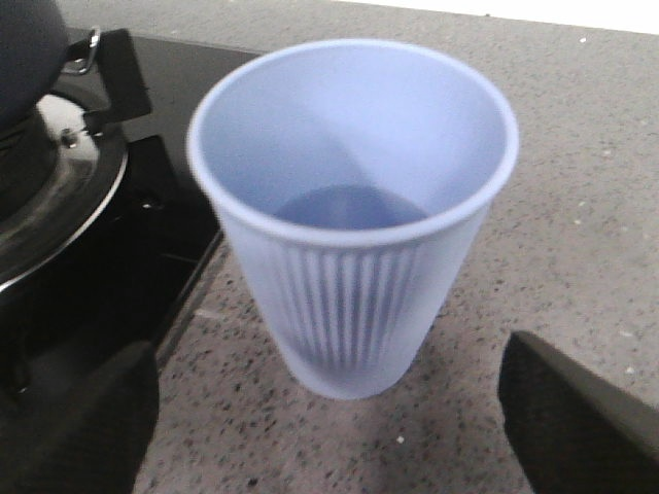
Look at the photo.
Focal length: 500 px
The camera's distance to pixel x=559, y=469 comes out to 0.083 meters.
Pixel x=27, y=426 lies at a distance from pixel x=70, y=344 of about 0.144 meters.
Pixel x=70, y=344 appears at a camera distance of 0.203 meters.
